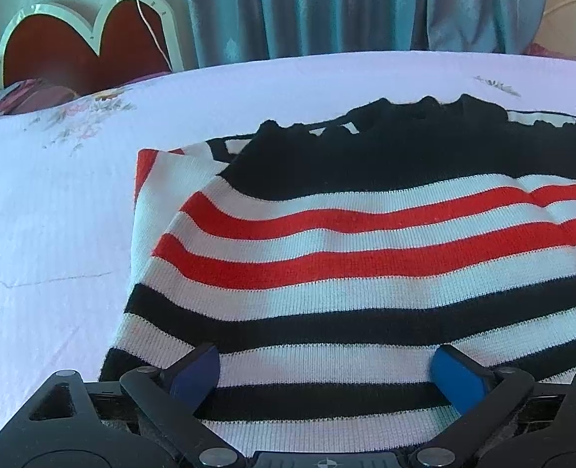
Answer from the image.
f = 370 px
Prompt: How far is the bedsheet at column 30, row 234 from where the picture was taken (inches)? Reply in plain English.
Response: The distance from the camera to the bedsheet at column 30, row 234 comes out to 10.7 in.

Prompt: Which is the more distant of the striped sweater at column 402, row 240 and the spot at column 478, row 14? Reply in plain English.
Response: Seen from the camera, of the striped sweater at column 402, row 240 and the spot at column 478, row 14 the further one is the spot at column 478, row 14.

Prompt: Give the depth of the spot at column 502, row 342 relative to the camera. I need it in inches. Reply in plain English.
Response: The spot at column 502, row 342 is at a depth of 5.3 in.

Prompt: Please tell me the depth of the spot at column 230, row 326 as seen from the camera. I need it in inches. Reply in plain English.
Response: The spot at column 230, row 326 has a depth from the camera of 6.5 in.

